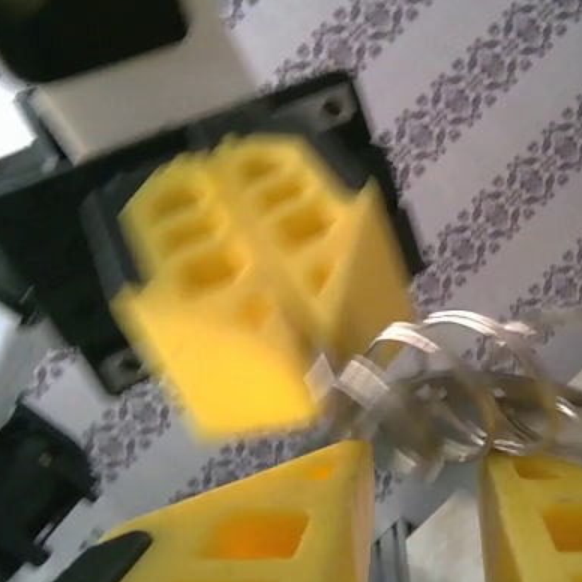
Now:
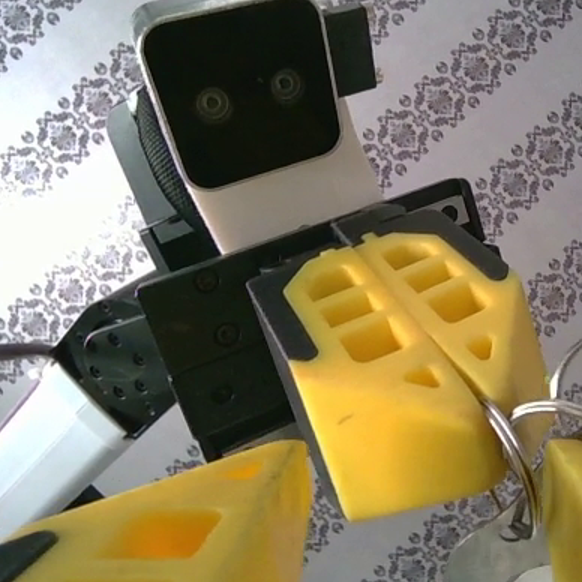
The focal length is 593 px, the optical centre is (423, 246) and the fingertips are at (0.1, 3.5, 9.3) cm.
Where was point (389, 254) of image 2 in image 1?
[246, 160]
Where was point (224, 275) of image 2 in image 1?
[76, 182]
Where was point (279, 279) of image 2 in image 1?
[126, 190]
